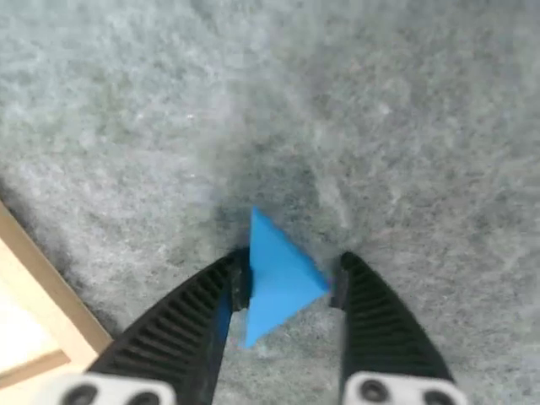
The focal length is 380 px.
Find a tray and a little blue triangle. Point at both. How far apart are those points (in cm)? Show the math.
Tray: pixel (51, 291), depth ≈ 12.5 cm
Little blue triangle: pixel (283, 288), depth ≈ 12.4 cm
Gap across the image ≈ 7.5 cm
Depth gap = 12.5 - 12.4 = 0.1 cm
Distance = √(gap across the image² + depth gap²) = √(7.5² + 0.1²) = 7.5 cm
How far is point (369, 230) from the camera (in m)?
0.118
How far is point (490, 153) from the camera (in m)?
0.108
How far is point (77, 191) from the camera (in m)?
0.116
